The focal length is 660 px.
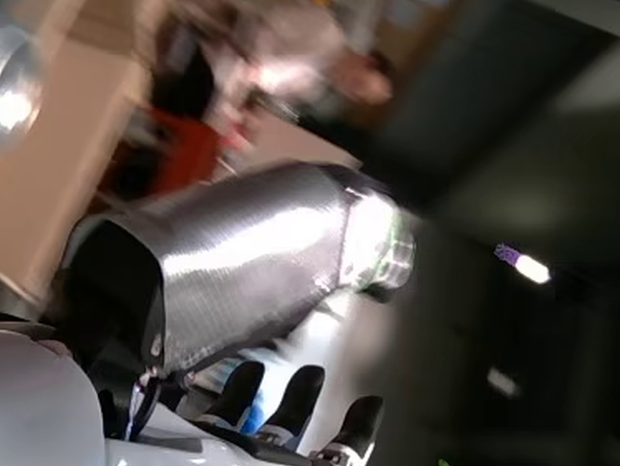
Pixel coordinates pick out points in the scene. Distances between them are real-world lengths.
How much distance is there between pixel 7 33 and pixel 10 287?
278 millimetres

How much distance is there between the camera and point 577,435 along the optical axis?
4897 mm

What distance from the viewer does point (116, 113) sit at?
1.723 feet

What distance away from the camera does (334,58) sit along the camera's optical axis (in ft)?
8.081

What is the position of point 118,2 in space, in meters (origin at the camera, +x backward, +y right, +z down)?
(-0.451, -0.135, -0.163)

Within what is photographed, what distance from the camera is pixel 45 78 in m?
0.512

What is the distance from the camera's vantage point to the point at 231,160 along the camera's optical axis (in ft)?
6.822

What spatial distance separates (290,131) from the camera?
2.078m

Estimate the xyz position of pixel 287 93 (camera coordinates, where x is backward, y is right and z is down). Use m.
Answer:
(-2.500, -0.089, -0.529)

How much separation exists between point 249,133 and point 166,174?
0.661 m

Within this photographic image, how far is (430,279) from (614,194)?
4.924ft

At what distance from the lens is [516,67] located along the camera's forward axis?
12.966 ft

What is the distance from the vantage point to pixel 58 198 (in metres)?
0.488

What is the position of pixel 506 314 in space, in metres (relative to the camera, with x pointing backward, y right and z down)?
(-5.325, 1.533, 0.642)

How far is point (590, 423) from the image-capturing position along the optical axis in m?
4.874

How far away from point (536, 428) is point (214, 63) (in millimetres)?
4044
